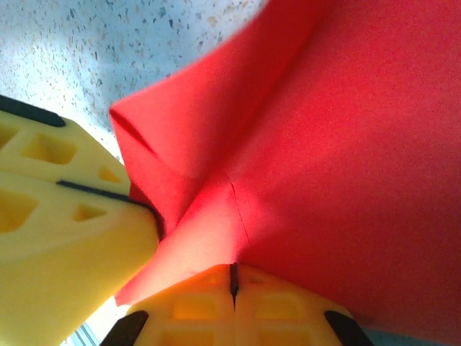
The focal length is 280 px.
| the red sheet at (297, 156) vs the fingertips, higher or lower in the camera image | higher |
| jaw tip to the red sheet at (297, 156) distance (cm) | 4.9 |
